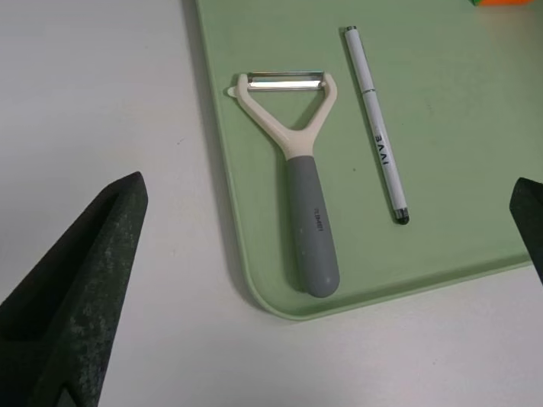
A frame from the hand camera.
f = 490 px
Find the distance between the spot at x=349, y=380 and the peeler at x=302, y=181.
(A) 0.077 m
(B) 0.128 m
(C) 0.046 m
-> (B)
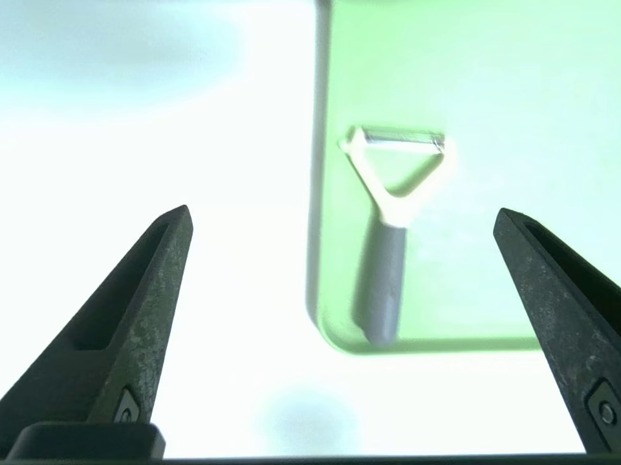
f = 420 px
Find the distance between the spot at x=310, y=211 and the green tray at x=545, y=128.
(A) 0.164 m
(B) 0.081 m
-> (A)
